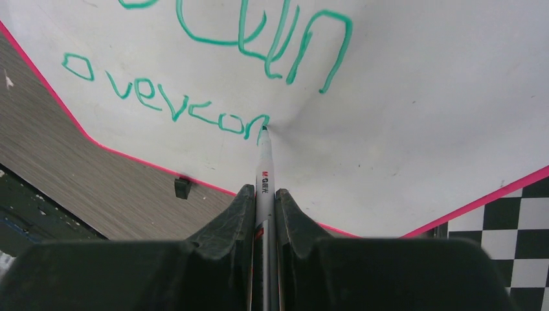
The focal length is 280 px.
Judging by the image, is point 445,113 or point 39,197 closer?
point 445,113

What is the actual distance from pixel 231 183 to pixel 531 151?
226 mm

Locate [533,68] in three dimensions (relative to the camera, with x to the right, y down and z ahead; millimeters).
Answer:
(102, -35, 108)

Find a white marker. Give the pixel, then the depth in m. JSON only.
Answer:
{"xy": [265, 181], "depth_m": 0.145}

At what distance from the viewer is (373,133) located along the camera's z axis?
0.163 meters

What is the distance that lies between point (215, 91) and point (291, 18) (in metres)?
0.072

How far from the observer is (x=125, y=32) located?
0.159m

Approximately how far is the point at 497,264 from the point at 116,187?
45.5cm

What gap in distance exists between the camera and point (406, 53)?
11.8cm

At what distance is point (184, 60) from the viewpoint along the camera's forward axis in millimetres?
163

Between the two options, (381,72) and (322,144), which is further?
(322,144)

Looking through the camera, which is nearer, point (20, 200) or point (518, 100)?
point (518, 100)

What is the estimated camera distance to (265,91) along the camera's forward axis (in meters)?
0.163

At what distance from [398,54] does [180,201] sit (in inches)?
11.68

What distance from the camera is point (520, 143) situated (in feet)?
0.451

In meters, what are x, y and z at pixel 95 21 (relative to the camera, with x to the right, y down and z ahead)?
(-0.100, -0.079, 0.158)

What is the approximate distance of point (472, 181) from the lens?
0.559 feet

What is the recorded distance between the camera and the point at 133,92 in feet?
0.676
